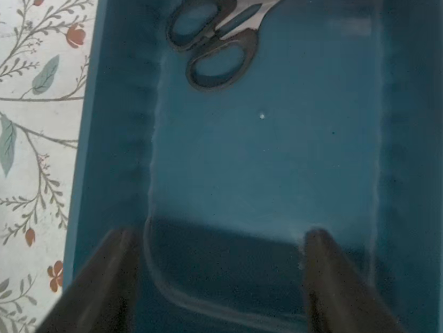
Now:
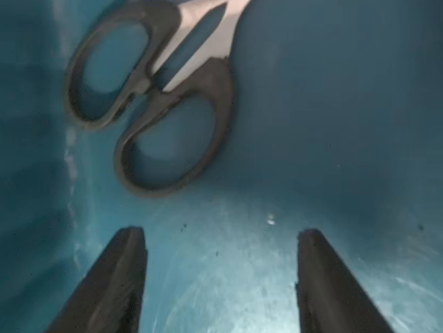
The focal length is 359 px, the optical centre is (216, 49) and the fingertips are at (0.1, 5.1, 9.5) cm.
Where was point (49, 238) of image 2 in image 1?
[145, 100]
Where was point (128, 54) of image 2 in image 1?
[203, 17]
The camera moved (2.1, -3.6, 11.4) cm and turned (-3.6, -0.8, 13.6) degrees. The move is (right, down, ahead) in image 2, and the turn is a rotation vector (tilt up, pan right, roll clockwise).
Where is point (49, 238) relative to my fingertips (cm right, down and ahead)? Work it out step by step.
In image 1: (145, 100)
Lens distortion: small
Without the rotation = (145, 100) rotated by (3.6, 0.8, -13.6) degrees = (162, 92)
Disparity in y = 92 - 238 = -146 px
Pixels from centre = 92 - 49 = 43 px
Depth = (focal length × move down - pixels from centre × move ahead) / disparity = (359 × (-3.6) - 43 × 11.4) / (-146) = (-1292.4 - 490.2) / (-146) = -1782.6 / (-146) = 12.2 cm
Right of the camera ≈ -5.7 cm
Down from the camera ≈ 6.0 cm
From the fingertips = (right, down, depth) - fingertips = (-5.7, 6.0, 12.2) - (0.1, 5.1, 9.5) = (-5.8, 0.9, 2.7) cm
Would the fingertips close on that exact spot? no
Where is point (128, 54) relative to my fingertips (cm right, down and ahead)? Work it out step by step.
In image 1: (203, 17)
Lens distortion: small
Without the rotation = (203, 17) rotated by (3.6, 0.8, -13.6) degrees = (198, -2)
Disparity in x = 198 - 128 = 70 px
Pixels from centre = 198 - 216 = -18 px
Depth = (focal length × move right - pixels from centre × move ahead) / disparity = (359 × 2.1 - (-18) × 11.4) / 70 = (753.9 - (-205.2)) / 70 = 959.1 / 70 = 13.7 cm
Right of the camera = (x - centre x) × depth / focal length = (128 - 216) × 13.7 / 359 = -3.4 cm
Down from the camera = (y - centre y) × depth / focal length = (54 - 49) × 13.7 / 359 = 0.2 cm
From the fingertips = (right, down, depth) - fingertips = (-3.4, 0.2, 13.7) - (0.1, 5.1, 9.5) = (-3.5, -4.9, 4.2) cm
Would the fingertips close on that exact spot? no
